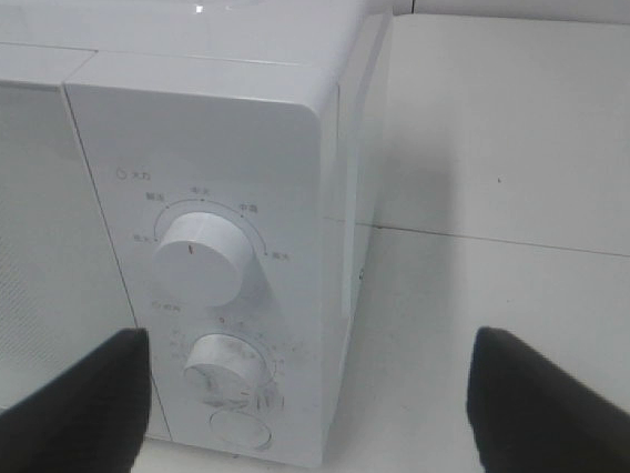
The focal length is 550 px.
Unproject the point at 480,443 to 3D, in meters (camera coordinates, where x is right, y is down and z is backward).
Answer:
(0.034, 0.043, -0.116)

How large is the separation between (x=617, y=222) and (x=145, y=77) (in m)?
0.486

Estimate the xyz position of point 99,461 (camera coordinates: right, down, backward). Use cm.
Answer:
(-3.6, 3.7, -9.4)

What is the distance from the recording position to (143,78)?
0.196 m

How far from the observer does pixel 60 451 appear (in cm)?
7.9

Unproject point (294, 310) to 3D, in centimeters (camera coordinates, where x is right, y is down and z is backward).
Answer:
(-0.9, 3.3, -24.5)

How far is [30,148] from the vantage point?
0.217m

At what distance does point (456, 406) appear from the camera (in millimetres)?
381

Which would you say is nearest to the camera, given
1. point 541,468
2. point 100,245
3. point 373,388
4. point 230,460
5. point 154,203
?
point 541,468

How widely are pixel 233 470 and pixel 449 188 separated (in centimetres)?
35.6

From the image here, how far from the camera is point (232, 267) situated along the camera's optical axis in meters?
0.212

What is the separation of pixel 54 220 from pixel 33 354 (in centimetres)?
11.3

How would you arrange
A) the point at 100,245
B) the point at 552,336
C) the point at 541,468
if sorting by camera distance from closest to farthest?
the point at 541,468 < the point at 100,245 < the point at 552,336

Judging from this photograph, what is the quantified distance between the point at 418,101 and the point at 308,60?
0.547 meters

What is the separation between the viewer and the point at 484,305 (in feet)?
1.483

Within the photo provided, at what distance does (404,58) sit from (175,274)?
0.704m

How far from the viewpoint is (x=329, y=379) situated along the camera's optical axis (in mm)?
307

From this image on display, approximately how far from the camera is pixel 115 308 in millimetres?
270

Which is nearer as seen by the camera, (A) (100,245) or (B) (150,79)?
(B) (150,79)

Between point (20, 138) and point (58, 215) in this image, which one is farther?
point (58, 215)

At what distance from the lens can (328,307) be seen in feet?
0.879

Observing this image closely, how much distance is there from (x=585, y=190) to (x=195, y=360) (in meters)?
0.467

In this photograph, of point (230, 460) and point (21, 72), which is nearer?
point (21, 72)
